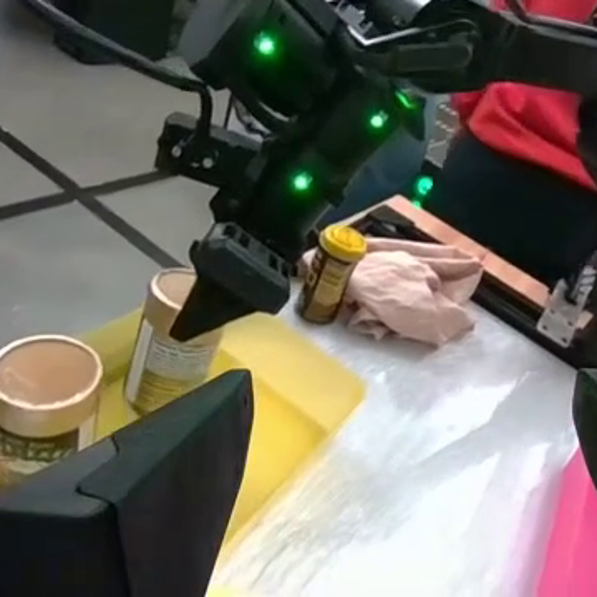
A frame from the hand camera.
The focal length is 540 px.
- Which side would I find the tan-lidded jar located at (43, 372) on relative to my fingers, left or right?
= left
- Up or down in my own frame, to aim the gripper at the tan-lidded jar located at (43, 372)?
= Down.
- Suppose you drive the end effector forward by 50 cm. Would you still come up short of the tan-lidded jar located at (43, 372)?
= No.
